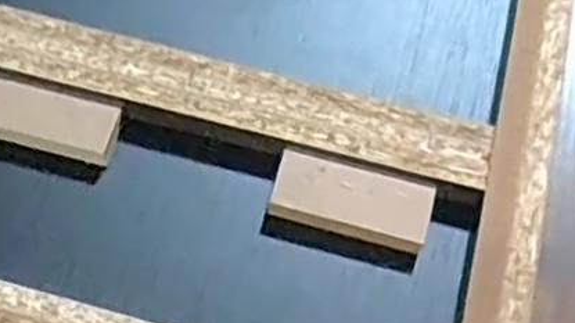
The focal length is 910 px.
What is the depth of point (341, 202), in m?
0.45
